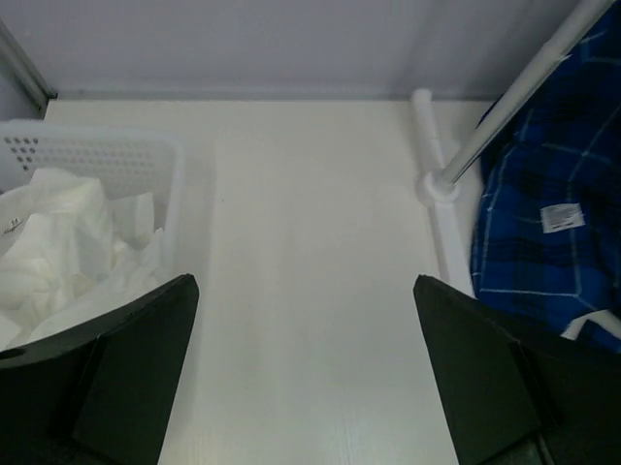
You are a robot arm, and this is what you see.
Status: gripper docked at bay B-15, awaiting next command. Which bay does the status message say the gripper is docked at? The gripper is docked at bay B-15.
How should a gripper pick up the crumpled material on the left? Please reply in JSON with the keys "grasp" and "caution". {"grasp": "pinch a raised fold from above and lift slowly", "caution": "avoid catching the rim of the container"}
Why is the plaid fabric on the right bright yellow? The plaid fabric on the right is actually dark blue, not yellow.
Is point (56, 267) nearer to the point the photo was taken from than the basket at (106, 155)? yes
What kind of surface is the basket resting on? A plain, pale flat surface
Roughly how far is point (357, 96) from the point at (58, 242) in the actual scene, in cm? approx. 49.1cm
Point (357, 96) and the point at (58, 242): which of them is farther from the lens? point (357, 96)
